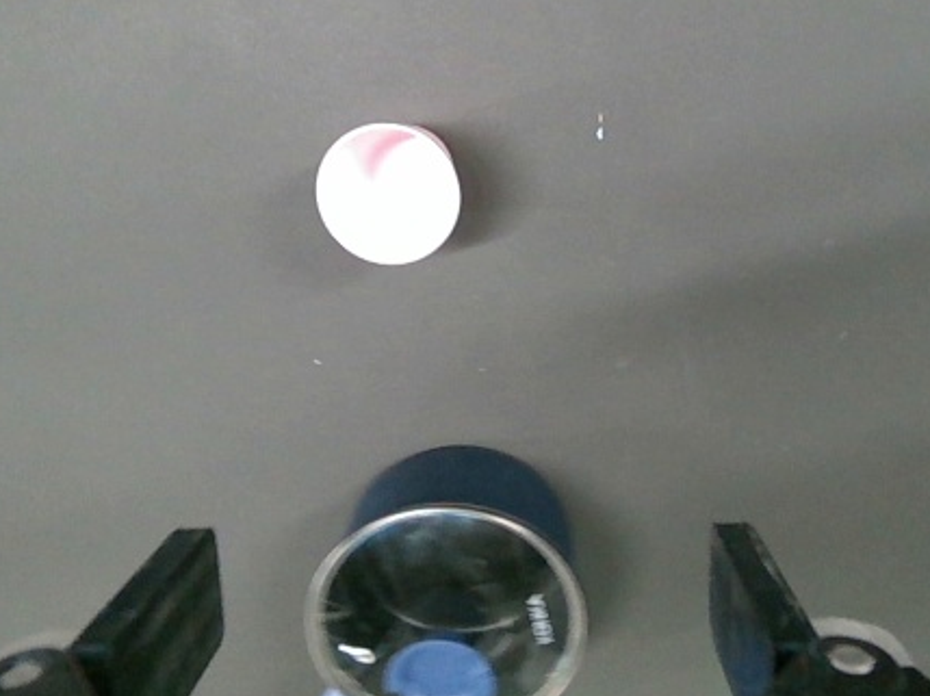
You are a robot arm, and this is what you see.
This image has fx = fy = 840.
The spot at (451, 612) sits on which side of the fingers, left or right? left
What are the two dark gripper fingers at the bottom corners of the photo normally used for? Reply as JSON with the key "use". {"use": "grasping and holding objects"}
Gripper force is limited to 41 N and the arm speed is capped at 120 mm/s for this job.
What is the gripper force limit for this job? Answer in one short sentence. The gripper force limit is 41 N.
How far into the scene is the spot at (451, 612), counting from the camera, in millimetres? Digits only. 510
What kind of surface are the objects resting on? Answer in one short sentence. They are resting on a plain grey surface.
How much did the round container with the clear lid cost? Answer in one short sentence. I can't tell its price from the photo.
